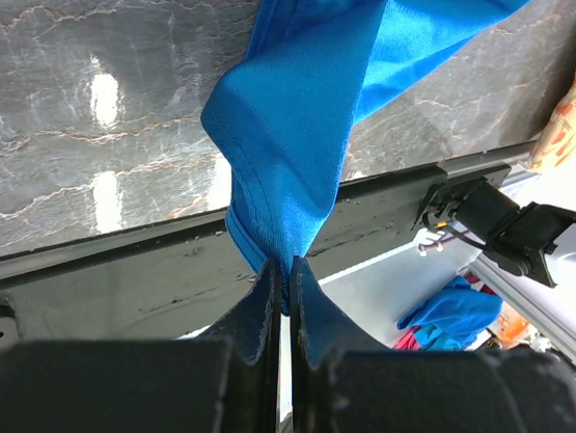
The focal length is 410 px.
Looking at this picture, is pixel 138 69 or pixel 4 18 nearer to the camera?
pixel 4 18

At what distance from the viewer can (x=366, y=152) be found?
342 millimetres

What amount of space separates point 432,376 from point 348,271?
1.506 ft

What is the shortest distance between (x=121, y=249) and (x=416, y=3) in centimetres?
22.1

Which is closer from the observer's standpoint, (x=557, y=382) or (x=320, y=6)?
(x=557, y=382)

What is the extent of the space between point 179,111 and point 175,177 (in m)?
0.043

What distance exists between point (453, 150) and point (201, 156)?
1.020 ft

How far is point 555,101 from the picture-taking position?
1.764ft

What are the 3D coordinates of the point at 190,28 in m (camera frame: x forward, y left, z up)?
(0.185, 0.045, 0.086)

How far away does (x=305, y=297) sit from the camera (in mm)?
104

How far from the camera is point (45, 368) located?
3.2cm

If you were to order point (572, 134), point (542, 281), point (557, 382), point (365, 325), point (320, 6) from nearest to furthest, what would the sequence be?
point (557, 382) < point (320, 6) < point (542, 281) < point (572, 134) < point (365, 325)

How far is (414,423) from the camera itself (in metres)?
0.030

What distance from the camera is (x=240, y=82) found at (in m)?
0.169

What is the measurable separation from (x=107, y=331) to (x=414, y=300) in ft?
2.068

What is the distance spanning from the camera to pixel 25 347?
33mm

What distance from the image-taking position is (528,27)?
1.202ft

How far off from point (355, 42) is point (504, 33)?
248mm

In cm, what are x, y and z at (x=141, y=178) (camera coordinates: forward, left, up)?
(22.4, 8.1, 2.1)

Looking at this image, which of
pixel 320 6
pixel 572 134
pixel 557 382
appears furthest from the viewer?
pixel 572 134

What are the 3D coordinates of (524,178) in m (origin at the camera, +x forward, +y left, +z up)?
(0.679, -0.400, 0.065)

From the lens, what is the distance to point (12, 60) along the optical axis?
0.153 meters

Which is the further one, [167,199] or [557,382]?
[167,199]
